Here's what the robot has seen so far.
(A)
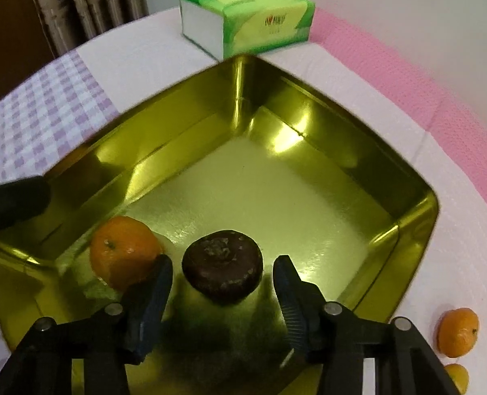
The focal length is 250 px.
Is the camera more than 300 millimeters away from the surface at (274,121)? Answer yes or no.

No

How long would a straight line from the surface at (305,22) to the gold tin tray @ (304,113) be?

Roughly 168 millimeters

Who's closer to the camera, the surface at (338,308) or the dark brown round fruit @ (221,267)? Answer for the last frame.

The surface at (338,308)

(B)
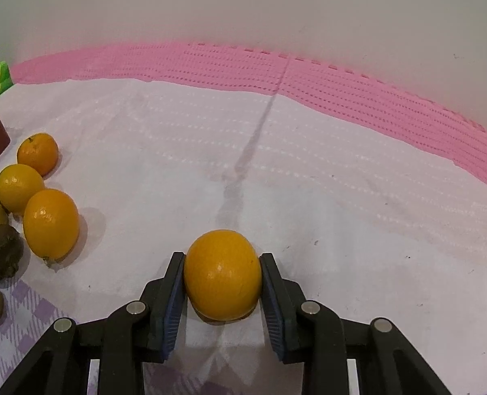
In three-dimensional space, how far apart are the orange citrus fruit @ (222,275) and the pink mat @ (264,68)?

Roughly 280 millimeters

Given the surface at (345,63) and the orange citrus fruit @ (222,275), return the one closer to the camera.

The orange citrus fruit @ (222,275)

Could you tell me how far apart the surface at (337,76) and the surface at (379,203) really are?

Roughly 216 millimeters

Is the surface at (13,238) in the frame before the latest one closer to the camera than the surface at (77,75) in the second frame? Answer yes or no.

Yes

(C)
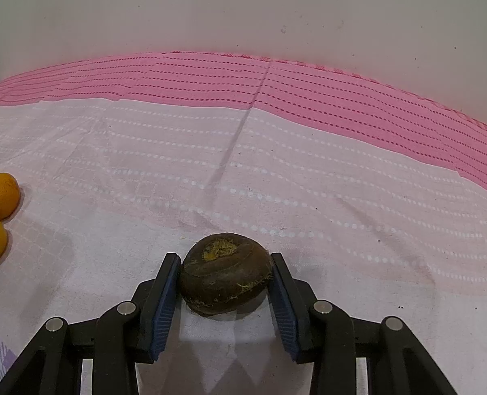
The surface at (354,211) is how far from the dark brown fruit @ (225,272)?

Roughly 98 millimeters

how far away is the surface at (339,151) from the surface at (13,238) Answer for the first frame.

Roughly 234 millimeters

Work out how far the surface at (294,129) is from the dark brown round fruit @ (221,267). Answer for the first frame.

Roughly 125 millimeters

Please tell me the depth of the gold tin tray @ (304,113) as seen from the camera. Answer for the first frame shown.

Roughly 169 millimeters

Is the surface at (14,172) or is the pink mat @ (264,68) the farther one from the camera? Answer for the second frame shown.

The pink mat @ (264,68)

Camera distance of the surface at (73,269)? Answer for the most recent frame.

Roughly 114 millimeters

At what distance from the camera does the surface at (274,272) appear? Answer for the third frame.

Roughly 102 millimeters

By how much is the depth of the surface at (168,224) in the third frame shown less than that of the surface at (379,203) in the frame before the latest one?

26 millimeters

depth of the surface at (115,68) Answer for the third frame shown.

Roughly 290 millimeters

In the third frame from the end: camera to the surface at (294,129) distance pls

Roughly 189 millimeters

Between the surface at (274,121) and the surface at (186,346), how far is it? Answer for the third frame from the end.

Roughly 172 millimeters

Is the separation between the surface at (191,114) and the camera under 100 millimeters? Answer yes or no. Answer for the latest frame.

No

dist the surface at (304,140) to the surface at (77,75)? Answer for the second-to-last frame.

Roughly 339 millimeters

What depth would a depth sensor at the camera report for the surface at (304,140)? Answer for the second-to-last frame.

Roughly 196 millimeters

